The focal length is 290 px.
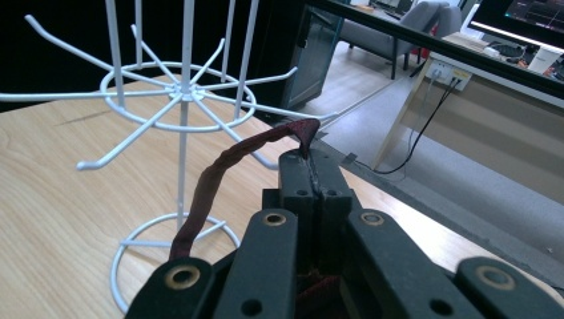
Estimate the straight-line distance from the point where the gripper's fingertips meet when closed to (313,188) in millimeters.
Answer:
22

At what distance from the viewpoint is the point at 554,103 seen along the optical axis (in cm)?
109.1

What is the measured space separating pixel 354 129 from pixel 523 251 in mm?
1146

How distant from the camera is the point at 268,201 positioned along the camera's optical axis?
0.312 feet

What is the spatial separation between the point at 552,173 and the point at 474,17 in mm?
873

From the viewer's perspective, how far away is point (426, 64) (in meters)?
1.294

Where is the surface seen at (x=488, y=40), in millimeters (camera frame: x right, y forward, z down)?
(1166, 1603, -671)

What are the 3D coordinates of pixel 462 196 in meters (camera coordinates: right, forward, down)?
(1.058, 1.671, 0.209)

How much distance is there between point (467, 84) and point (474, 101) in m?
0.082

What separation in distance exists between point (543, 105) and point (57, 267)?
152.6 centimetres

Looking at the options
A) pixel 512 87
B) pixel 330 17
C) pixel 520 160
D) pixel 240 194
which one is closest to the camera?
pixel 240 194

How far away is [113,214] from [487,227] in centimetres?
174.1

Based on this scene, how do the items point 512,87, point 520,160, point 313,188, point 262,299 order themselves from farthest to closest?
1. point 520,160
2. point 512,87
3. point 313,188
4. point 262,299

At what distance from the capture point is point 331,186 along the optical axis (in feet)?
0.283

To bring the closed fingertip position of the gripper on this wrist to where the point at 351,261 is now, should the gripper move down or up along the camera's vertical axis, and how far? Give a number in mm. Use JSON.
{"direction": "down", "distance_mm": 18}

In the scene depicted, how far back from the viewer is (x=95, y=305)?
26.5 cm

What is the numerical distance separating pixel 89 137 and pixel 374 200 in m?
0.459

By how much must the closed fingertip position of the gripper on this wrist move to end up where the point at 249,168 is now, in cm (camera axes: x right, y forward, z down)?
(-5.9, 35.0, 0.4)

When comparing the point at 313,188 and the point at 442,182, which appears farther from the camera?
the point at 442,182

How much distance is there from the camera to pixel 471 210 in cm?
157.7

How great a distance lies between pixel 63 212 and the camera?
0.336 meters

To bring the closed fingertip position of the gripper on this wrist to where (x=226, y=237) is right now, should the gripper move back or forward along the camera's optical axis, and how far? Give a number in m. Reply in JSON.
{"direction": "forward", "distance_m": 0.238}

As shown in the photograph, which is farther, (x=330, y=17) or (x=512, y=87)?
(x=330, y=17)

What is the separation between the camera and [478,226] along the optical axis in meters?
1.485

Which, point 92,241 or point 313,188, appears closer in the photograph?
point 313,188

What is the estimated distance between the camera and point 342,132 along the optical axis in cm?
198.9

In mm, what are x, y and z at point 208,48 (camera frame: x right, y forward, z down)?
(-373, 1480, -575)
